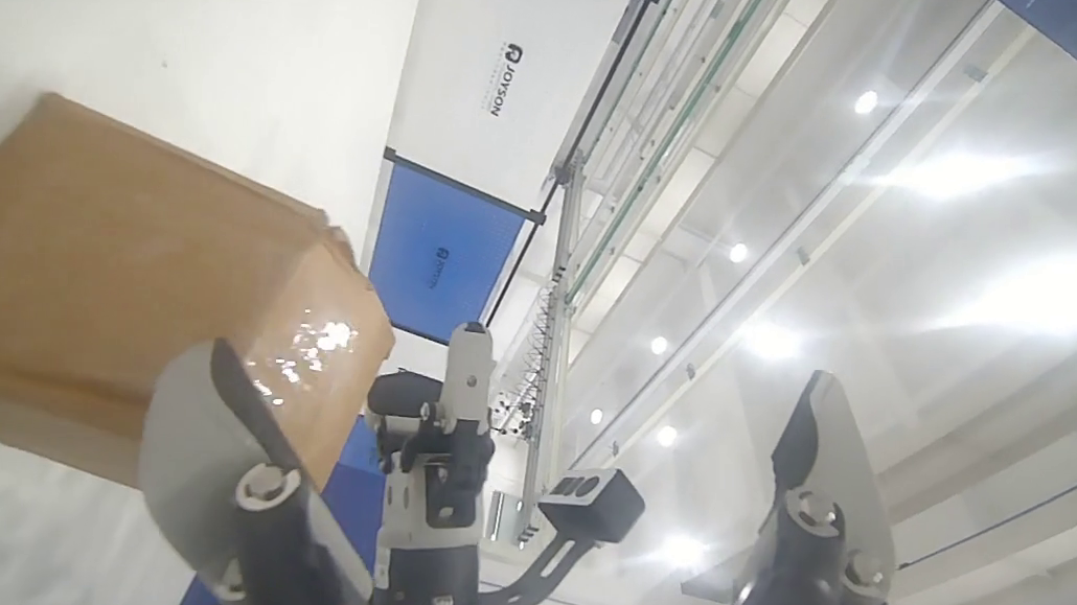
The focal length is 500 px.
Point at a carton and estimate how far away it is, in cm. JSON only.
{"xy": [110, 293], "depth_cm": 11.6}
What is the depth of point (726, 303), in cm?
513.3
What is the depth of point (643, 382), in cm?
619.7
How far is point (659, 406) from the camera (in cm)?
601.0
